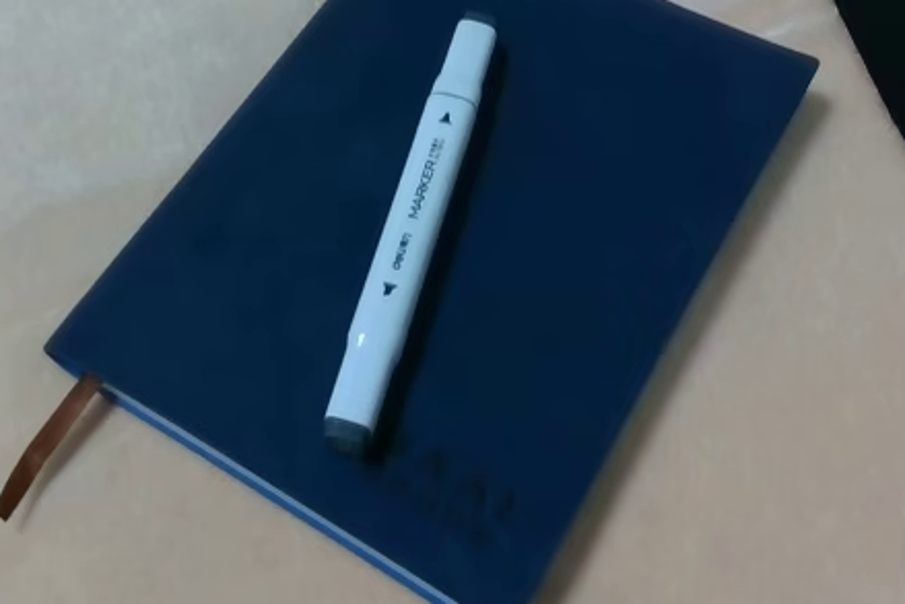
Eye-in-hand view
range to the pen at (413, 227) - 36 cm.
